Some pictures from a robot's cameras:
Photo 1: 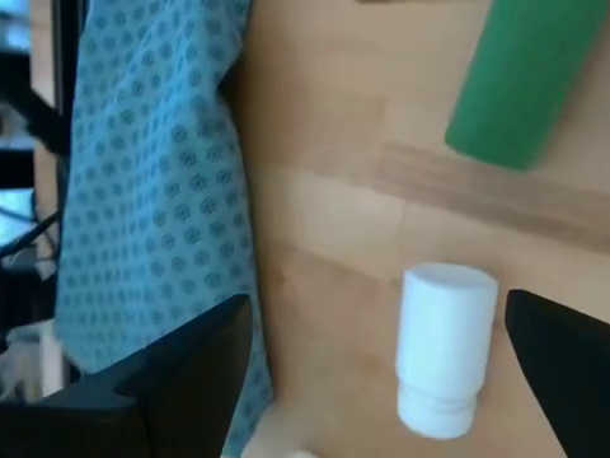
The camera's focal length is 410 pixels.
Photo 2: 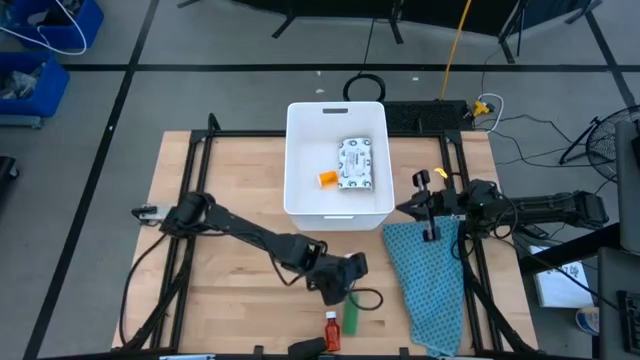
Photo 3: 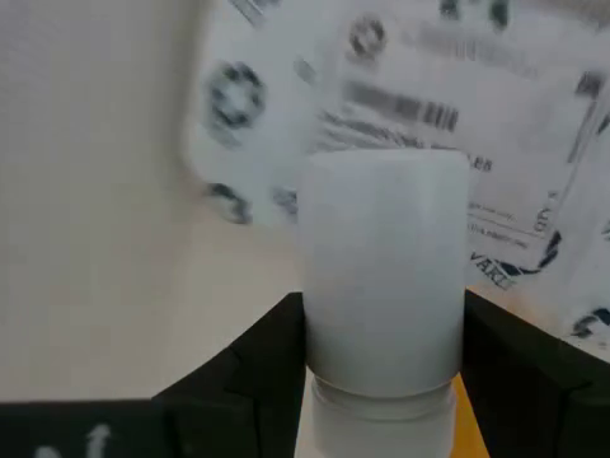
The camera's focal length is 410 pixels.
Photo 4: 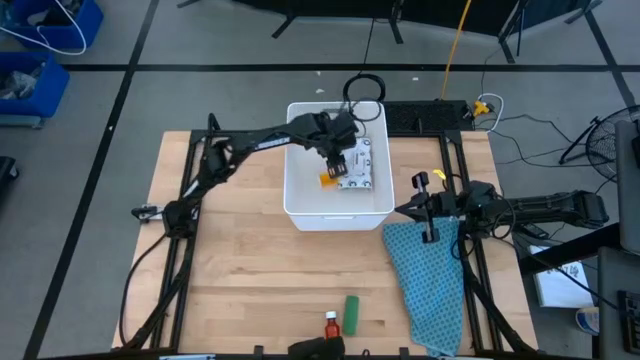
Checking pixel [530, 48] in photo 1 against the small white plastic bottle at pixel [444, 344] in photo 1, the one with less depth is pixel [530, 48] in photo 1.
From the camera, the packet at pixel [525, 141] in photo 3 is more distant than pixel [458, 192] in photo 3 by 5.6 centimeters.
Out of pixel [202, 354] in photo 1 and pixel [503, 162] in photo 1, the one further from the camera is pixel [503, 162] in photo 1.
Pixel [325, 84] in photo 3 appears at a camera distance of 15.7 centimeters.
